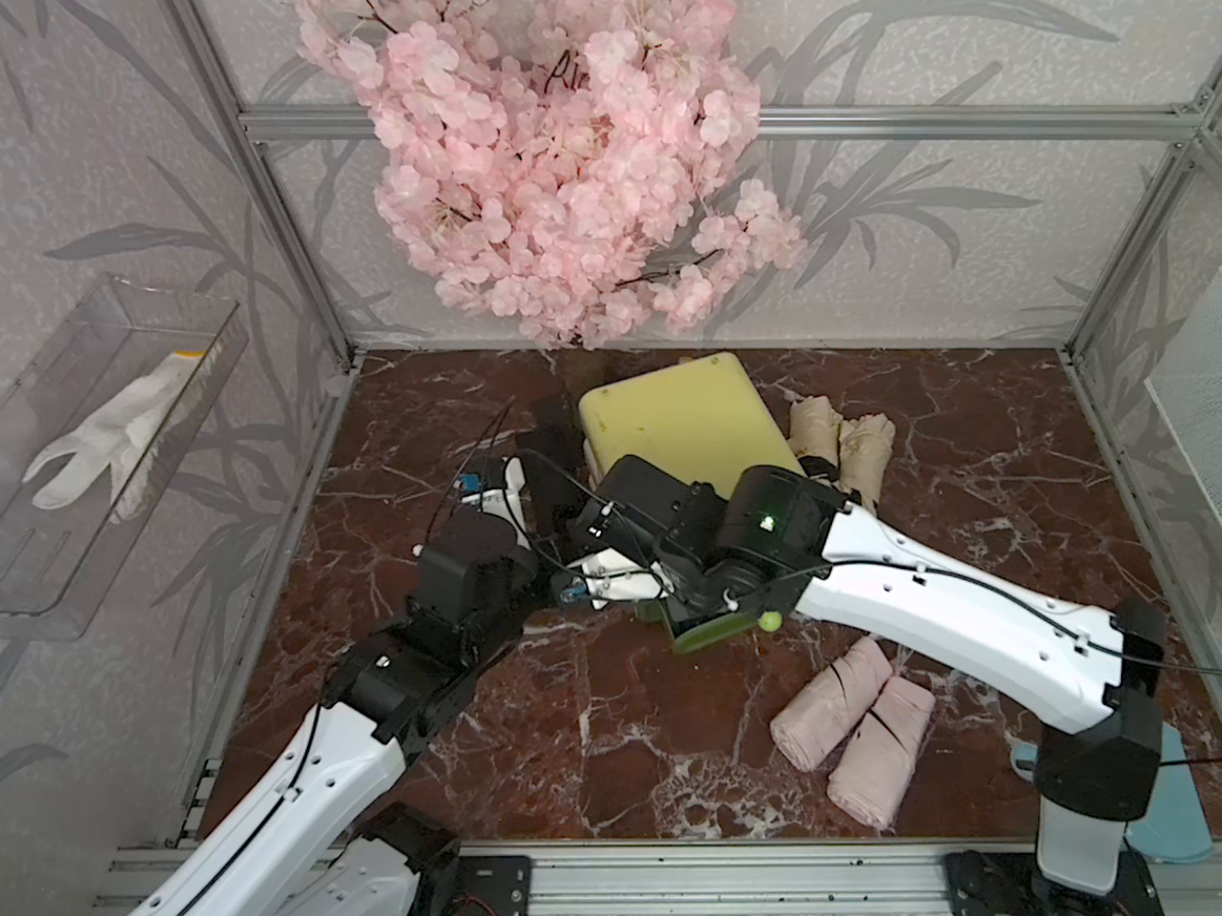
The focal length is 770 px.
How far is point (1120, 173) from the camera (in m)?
1.044
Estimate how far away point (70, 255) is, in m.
0.723
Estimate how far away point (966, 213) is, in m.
1.098
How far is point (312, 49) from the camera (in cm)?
59.3
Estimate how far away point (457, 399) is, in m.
1.168
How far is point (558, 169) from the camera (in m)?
0.741
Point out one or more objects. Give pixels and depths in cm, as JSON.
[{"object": "pink cherry blossom tree", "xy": [578, 150], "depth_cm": 71.5}]
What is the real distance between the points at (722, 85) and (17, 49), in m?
0.608
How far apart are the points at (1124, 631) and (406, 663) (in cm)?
46.5
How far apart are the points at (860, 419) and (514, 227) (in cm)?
57.1
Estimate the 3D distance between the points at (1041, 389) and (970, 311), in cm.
16.2
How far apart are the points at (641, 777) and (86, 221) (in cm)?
78.7
